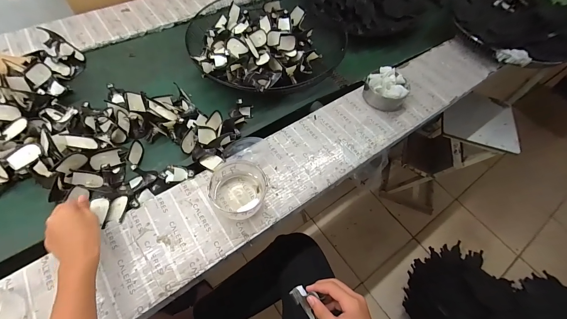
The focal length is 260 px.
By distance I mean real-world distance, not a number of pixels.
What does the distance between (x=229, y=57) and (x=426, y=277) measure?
131.0 centimetres

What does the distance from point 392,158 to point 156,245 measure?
4.805 feet

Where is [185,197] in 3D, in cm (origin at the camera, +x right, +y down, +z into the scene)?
(-21.6, 8.3, 58.1)

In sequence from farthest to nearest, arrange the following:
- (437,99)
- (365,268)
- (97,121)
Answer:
(365,268) > (437,99) > (97,121)

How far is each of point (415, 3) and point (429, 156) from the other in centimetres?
70.0

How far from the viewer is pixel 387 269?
133.4 centimetres

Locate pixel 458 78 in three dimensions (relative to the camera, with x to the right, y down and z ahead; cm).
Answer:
(58.2, -26.9, 88.0)

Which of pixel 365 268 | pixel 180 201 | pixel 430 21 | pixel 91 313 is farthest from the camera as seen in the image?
pixel 365 268

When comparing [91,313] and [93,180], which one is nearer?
[91,313]

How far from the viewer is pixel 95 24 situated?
90.8cm

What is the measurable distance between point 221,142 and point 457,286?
50.80 inches

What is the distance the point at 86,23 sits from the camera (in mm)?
907

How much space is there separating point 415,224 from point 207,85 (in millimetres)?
1375

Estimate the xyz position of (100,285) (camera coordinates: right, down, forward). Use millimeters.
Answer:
(-333, 229, 480)

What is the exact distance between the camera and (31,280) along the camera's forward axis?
47.9 cm

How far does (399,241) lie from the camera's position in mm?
1443

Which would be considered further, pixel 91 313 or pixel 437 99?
pixel 437 99

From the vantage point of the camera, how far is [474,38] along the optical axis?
916 millimetres

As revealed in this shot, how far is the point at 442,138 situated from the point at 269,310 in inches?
44.35

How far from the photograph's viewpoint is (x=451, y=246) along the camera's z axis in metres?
1.36

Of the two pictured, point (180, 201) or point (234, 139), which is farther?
point (234, 139)

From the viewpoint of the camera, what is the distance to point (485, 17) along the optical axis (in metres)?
1.10

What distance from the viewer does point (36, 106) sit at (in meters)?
0.65
